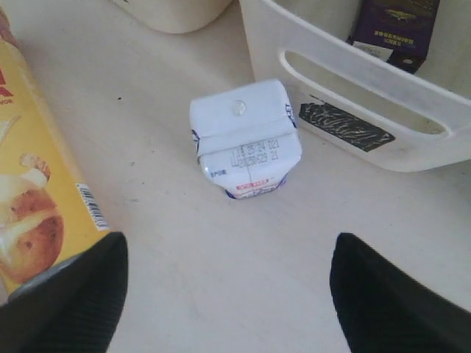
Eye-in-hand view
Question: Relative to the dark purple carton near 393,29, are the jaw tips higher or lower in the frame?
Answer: lower

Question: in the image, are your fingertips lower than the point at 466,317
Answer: no

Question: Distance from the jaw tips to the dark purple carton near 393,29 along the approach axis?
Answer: ~6 inches

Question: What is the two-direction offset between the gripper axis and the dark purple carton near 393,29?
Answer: right by 4 inches and up by 3 inches

